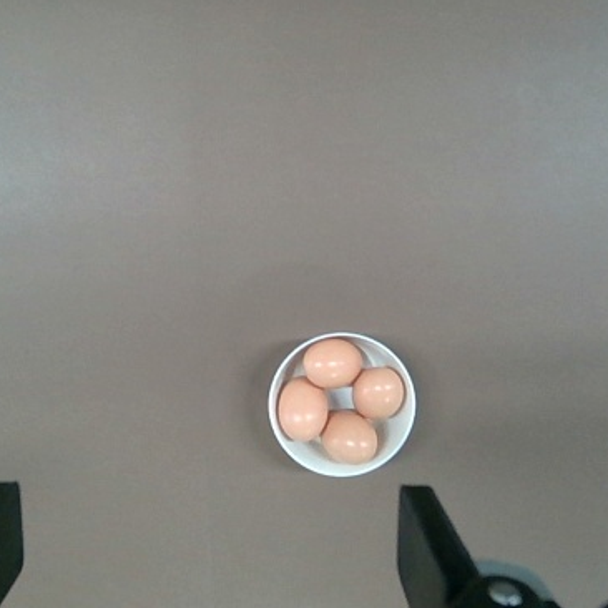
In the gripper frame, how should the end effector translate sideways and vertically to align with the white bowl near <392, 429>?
Go 125 millimetres right and 118 millimetres down.
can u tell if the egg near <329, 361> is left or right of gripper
Hmm, right.
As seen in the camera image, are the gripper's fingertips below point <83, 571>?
No.
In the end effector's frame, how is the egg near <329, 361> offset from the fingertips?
It's 72 millimetres right, 58 millimetres down and 348 millimetres forward in the gripper's frame.
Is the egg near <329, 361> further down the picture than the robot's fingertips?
No.
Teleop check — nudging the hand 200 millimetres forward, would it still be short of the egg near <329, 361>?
Yes.
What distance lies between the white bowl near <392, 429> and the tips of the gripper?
Something like 394 millimetres.
